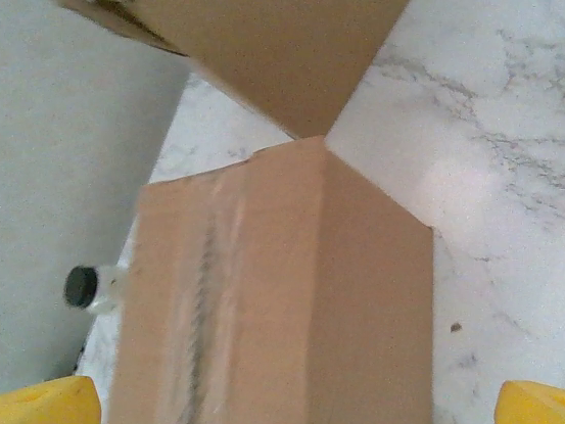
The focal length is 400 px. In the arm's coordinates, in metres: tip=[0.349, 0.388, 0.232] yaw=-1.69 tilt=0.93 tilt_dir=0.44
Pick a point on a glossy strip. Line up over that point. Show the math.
Glossy strip: pixel (208, 334)
Spot straight below the gripper: (495, 384)
Gap right in the image: about -0.091 m
Gap up in the image: about 0.024 m
Image right, in the arm's axes = (cos(yaw), sin(yaw)) = (cos(-1.69), sin(-1.69)) = (-0.119, -0.993)
Image up, in the arm's axes = (-sin(yaw), cos(yaw)) = (0.993, -0.119)
Move = gap right * image right + gap up * image up = -0.091 * (-0.119, -0.993) + 0.024 * (0.993, -0.119) = (0.035, 0.088) m
Target = tip + move = (0.349, 0.388) + (0.035, 0.088) = (0.384, 0.476) m
Length of the move = sqrt(0.035^2 + 0.088^2) = 0.095 m
Lined up already (within 0.02 m)? 0.095 >= 0.02, so no
